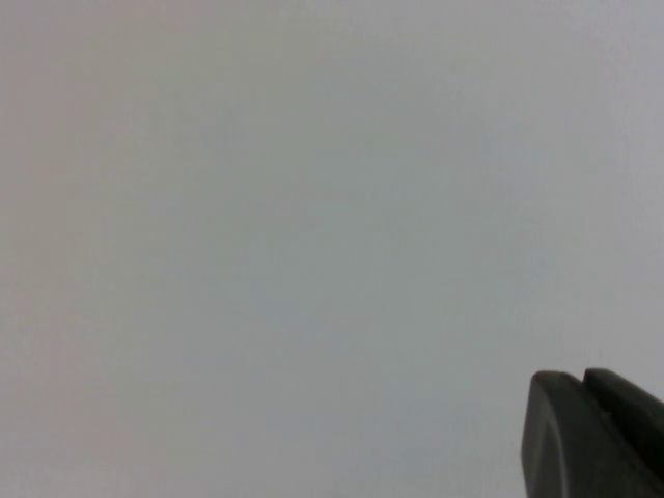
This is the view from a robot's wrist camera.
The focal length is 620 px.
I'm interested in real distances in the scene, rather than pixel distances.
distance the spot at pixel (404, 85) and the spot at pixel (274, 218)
approx. 0.117 metres
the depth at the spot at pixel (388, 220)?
approx. 0.398 metres
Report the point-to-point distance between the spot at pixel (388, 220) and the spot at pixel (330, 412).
approx. 0.131 metres
